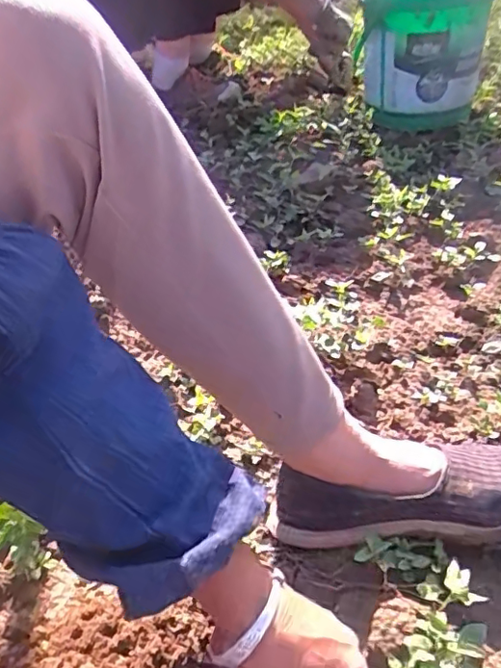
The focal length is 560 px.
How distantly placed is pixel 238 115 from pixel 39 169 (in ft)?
3.324

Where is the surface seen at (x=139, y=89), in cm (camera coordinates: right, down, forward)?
(-6.5, -14.2, 32.9)

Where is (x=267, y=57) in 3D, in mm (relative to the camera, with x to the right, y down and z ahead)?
(44, -718, 1459)

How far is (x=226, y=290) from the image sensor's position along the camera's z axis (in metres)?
0.375

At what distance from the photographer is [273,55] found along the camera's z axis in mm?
1445

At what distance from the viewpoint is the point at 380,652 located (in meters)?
0.399

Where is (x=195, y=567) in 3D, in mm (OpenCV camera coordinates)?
(-28, 118, 279)

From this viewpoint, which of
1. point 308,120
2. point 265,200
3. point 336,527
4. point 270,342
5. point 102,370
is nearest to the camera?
point 102,370

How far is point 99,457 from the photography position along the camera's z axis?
285mm

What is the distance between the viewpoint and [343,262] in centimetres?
82.7

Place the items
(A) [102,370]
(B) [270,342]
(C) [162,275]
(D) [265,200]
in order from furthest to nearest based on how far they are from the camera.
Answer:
(D) [265,200]
(B) [270,342]
(C) [162,275]
(A) [102,370]

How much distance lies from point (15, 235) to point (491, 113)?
104.6cm

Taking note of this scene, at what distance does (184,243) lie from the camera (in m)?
0.353

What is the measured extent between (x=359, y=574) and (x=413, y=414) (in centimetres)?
19.4

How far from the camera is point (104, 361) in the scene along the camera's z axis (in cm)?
29.7

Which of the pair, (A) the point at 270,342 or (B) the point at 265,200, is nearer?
(A) the point at 270,342

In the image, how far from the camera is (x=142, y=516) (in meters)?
0.298

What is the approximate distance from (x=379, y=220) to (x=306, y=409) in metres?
0.538

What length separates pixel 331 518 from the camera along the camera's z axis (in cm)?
46.6

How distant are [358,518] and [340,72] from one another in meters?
1.089

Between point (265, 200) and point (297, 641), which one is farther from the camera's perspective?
point (265, 200)

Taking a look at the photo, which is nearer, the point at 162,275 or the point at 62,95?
the point at 62,95

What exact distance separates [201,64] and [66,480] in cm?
147.4
